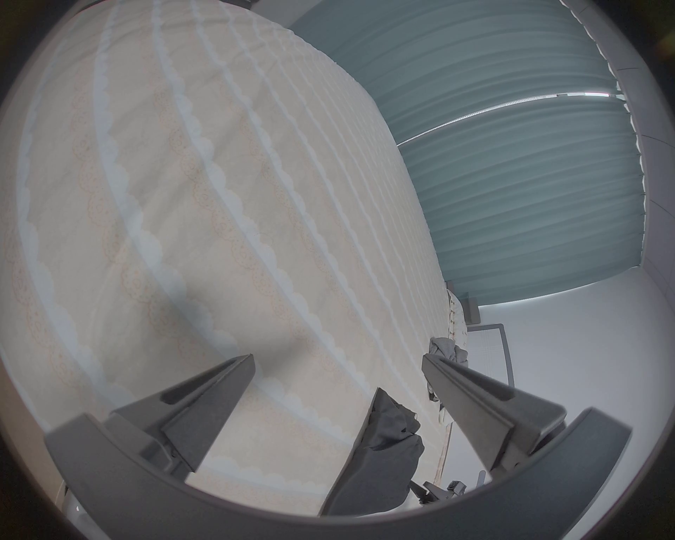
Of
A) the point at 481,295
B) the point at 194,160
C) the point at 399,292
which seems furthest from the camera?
the point at 481,295

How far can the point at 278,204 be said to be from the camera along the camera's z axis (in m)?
0.179

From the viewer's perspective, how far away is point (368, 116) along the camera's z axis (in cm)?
61.7

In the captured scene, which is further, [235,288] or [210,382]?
[235,288]

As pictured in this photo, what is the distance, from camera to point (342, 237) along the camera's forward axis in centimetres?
26.1

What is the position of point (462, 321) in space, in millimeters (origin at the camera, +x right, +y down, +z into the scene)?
(910, 367, 1142)

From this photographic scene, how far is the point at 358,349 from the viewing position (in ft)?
0.799

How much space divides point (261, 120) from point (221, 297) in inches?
8.14

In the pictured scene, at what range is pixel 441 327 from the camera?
861 mm

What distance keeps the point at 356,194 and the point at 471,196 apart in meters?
1.382

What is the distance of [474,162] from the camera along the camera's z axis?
102.1 cm

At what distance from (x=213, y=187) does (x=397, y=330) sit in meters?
0.385

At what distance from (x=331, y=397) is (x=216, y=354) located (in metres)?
0.140

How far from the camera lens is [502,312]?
4.442 ft

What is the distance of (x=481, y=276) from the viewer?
1443 mm

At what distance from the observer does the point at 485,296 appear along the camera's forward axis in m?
1.519

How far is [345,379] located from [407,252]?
1.437 ft

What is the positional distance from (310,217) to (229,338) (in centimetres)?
15.7

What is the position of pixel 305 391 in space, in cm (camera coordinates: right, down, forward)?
(-3.1, 12.0, 16.0)

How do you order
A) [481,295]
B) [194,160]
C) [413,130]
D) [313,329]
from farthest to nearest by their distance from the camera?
[481,295], [413,130], [313,329], [194,160]

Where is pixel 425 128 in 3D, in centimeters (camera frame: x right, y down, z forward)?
(65.3, -105.0, 105.4)

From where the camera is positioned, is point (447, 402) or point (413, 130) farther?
point (413, 130)
